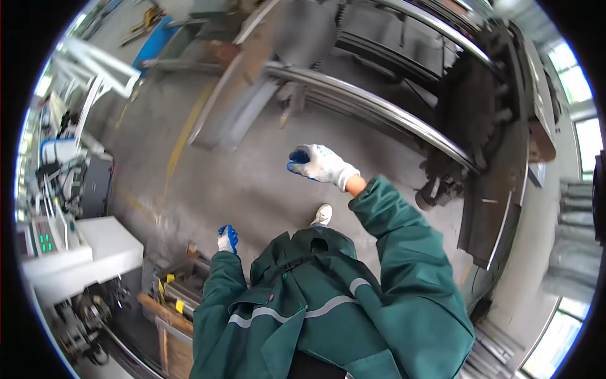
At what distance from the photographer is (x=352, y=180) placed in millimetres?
381

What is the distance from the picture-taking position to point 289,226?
1.366 metres

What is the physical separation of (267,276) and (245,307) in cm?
20.3

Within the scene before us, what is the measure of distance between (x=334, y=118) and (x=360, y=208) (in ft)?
3.449

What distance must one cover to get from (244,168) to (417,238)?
1.243 metres

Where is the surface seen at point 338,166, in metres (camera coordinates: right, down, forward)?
(0.051, -0.062, 0.381)

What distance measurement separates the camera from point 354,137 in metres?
1.276

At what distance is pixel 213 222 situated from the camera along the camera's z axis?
1.334m

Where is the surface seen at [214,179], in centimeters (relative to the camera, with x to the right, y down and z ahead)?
(-72.6, -13.9, 130.2)

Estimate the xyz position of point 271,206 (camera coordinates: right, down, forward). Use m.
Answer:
(-0.290, 0.060, 1.343)

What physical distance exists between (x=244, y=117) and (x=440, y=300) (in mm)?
643

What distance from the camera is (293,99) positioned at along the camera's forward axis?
78.1cm

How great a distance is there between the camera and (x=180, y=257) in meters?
1.277

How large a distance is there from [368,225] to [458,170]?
0.641 m

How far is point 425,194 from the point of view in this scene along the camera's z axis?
3.560ft

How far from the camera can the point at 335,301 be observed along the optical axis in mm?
273

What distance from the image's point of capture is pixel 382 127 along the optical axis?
1166 mm

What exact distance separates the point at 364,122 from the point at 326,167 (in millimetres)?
992
